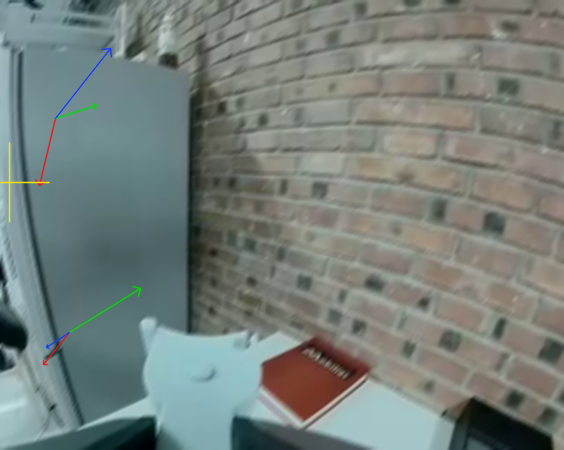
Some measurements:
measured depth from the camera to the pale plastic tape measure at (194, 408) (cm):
8.7
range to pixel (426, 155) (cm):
53.0
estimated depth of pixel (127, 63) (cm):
63.9
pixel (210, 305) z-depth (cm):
95.1
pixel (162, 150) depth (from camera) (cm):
76.9
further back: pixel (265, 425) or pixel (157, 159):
pixel (157, 159)
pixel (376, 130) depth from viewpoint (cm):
58.5
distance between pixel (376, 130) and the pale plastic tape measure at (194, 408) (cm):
61.1
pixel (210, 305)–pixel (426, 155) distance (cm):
80.8
